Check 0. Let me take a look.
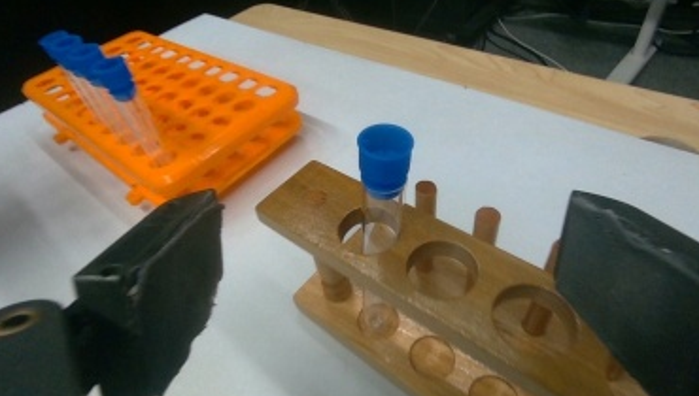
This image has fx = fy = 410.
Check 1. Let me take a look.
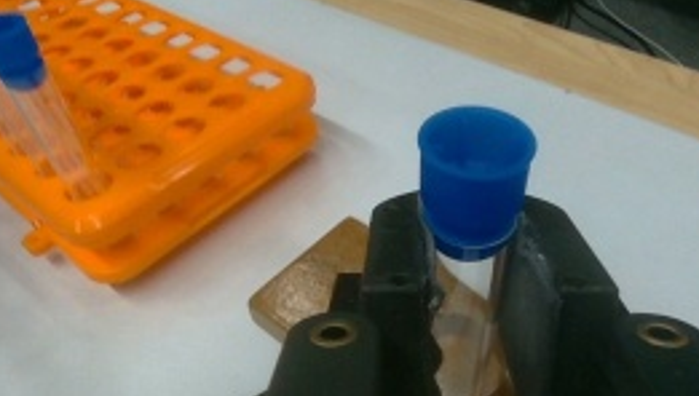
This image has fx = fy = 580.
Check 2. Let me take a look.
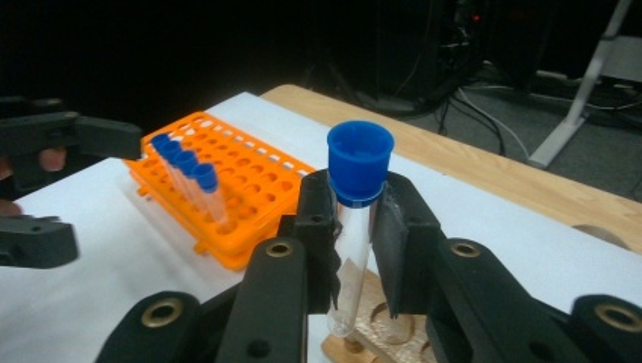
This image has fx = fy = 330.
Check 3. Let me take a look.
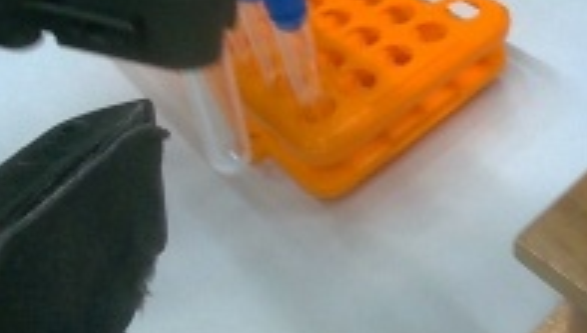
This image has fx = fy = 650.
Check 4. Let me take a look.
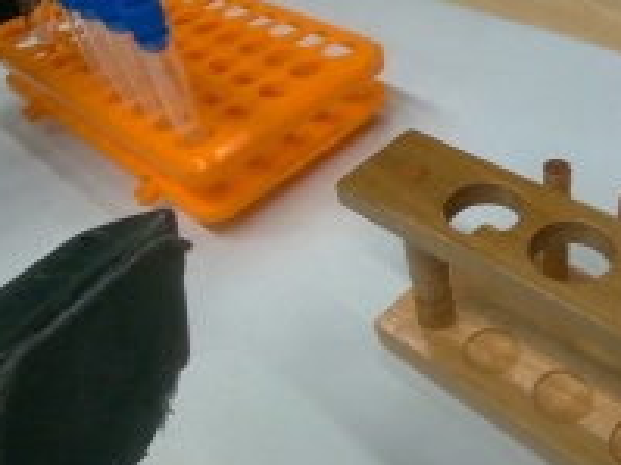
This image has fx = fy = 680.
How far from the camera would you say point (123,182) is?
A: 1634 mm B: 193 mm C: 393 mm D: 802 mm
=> C
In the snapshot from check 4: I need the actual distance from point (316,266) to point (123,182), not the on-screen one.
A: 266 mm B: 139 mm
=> B
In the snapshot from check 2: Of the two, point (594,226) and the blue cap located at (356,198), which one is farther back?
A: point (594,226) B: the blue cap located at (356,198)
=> A
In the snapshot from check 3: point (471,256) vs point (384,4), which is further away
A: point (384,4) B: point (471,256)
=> A
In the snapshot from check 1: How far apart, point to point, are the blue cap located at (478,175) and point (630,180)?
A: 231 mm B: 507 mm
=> A
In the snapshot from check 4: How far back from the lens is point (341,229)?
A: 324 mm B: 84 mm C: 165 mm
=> A
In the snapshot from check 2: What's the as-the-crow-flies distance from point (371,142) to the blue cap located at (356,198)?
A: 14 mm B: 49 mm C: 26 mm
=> A
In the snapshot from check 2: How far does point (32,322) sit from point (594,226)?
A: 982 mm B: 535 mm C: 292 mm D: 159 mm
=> B
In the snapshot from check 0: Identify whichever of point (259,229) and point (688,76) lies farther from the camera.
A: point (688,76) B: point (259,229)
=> A
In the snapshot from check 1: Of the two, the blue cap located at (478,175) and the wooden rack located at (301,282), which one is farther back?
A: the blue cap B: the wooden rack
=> B
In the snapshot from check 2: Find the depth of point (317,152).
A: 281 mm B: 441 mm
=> B
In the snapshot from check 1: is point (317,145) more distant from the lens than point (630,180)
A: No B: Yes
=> B
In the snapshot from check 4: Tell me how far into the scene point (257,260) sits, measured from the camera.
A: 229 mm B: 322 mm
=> B
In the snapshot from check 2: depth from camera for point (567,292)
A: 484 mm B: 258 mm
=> B
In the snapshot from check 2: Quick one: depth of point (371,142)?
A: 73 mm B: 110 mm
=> A
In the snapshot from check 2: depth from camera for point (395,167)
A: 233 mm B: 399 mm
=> B
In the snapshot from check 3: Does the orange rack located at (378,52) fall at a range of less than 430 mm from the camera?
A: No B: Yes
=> B
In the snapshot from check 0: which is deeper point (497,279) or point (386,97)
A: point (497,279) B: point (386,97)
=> B
